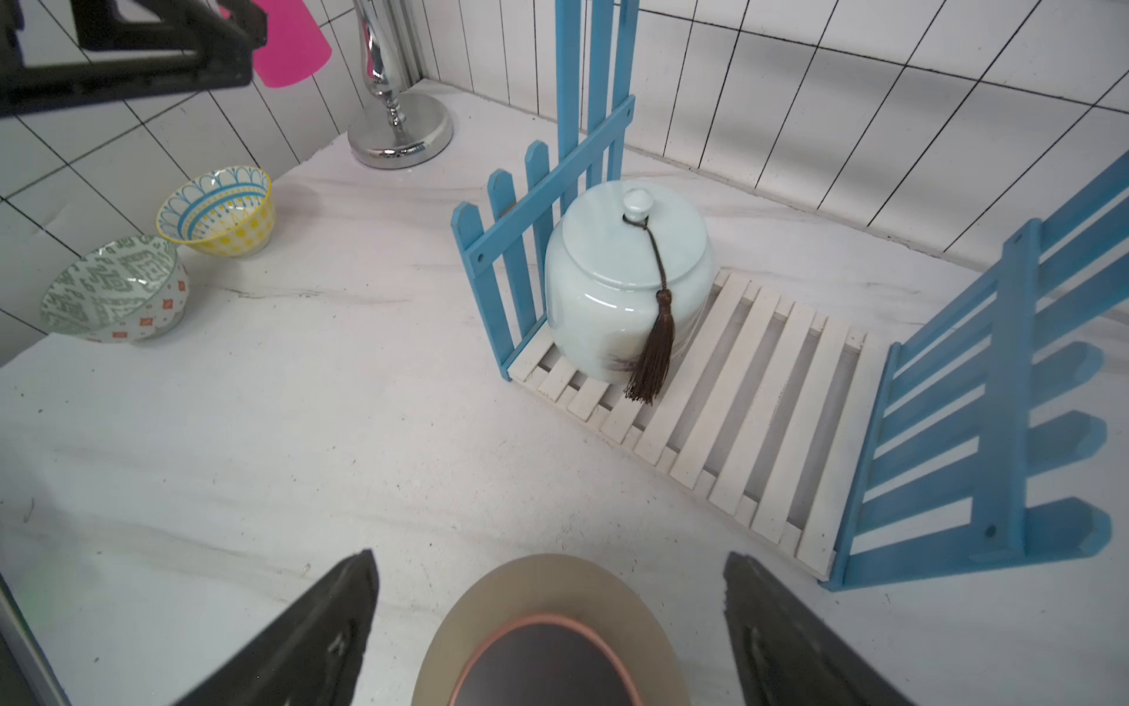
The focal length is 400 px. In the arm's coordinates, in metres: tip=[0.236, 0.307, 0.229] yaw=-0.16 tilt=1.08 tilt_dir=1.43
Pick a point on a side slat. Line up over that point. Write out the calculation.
Side slat: at (727, 493)
Going straight down, the gripper lands at: (564, 626)
Offset right in the picture ≈ 0.128 m
Offset up in the picture ≈ 0.081 m
Picture right, in the arm's axes = (cos(yaw), sin(yaw)) = (cos(-0.16), sin(-0.16)) = (0.987, -0.159)
Picture up, in the arm's axes = (-sin(yaw), cos(yaw)) = (0.159, 0.987)
Move = offset right × picture right + offset up × picture up = 0.128 × (0.987, -0.159) + 0.081 × (0.159, 0.987) = (0.139, 0.060) m
Target = tip + move = (0.236, 0.307) + (0.139, 0.060) = (0.375, 0.367) m
Length of the move = √(0.139² + 0.060²) = 0.151 m
Lined up to begin with (within 0.02 m)? 0.151 ≥ 0.02, so no
